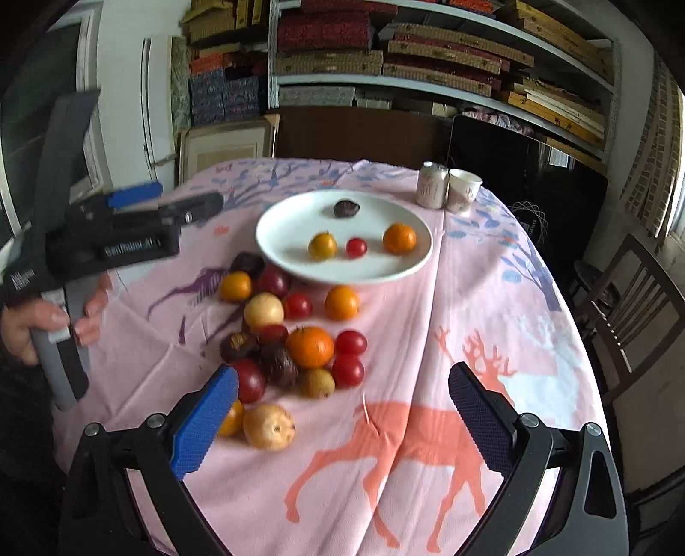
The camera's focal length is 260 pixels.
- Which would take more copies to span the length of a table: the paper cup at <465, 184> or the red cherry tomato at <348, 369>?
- the red cherry tomato
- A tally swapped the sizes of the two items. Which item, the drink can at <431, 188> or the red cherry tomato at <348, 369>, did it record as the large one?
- the red cherry tomato
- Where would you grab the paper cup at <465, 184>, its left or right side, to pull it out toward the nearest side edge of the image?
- right
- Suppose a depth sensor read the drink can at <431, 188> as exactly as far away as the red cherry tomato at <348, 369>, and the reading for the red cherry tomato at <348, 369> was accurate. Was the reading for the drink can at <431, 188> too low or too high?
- too low
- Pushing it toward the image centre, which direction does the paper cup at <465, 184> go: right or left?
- left
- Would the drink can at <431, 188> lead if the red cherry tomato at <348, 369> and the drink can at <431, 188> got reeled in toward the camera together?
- no
